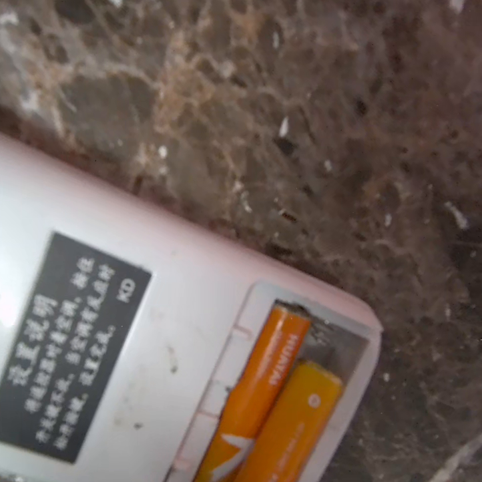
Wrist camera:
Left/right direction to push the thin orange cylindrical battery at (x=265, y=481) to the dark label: left.
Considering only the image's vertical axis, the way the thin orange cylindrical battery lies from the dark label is down.
